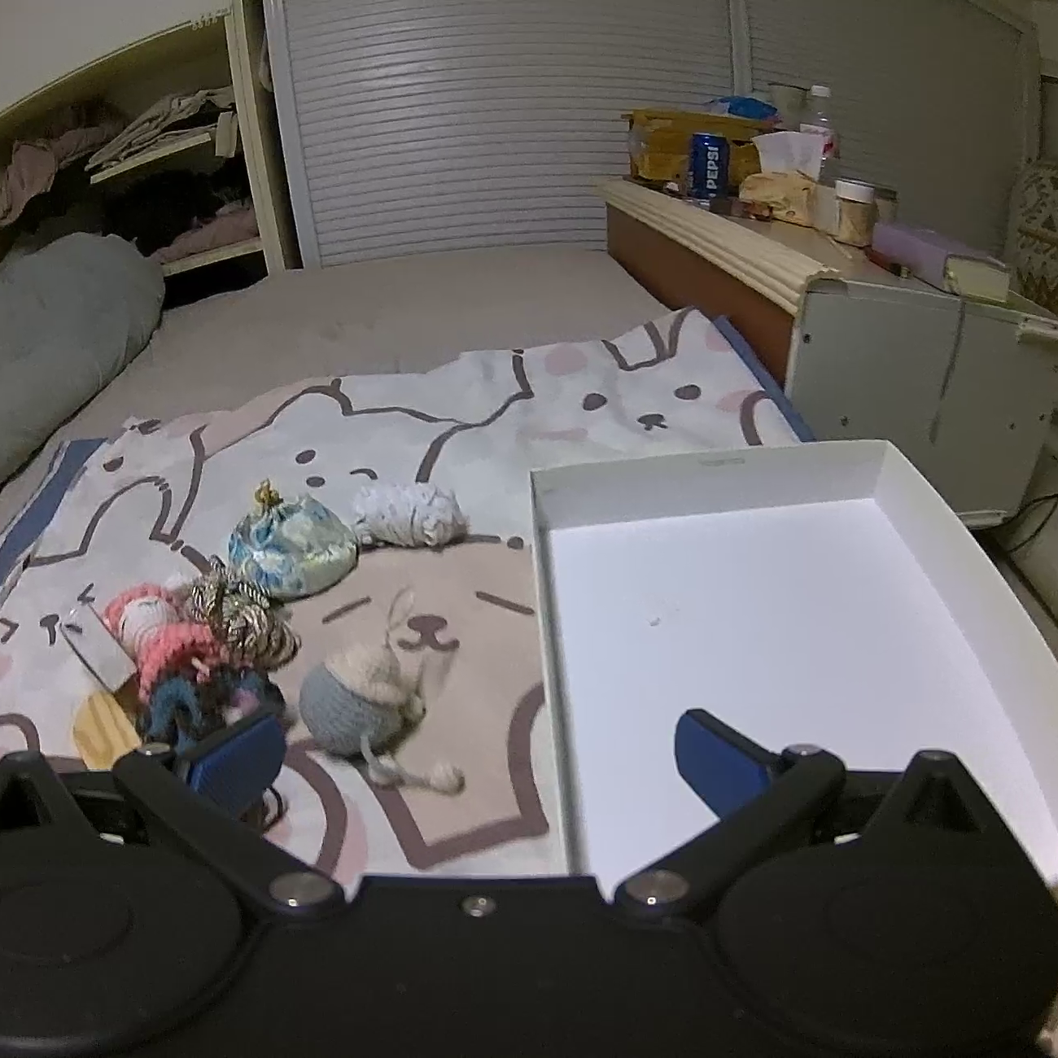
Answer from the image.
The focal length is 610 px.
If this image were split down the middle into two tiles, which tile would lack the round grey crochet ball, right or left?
right
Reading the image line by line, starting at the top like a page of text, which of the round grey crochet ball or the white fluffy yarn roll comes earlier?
the white fluffy yarn roll
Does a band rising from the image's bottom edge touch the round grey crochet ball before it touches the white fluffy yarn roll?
yes
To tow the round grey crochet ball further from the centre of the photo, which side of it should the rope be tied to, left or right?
left
